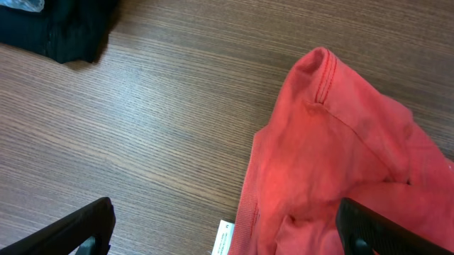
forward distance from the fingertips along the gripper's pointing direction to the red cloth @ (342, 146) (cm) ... 9.5
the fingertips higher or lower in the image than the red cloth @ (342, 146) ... lower
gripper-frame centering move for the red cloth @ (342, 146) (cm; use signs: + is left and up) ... (-9.7, -2.5)
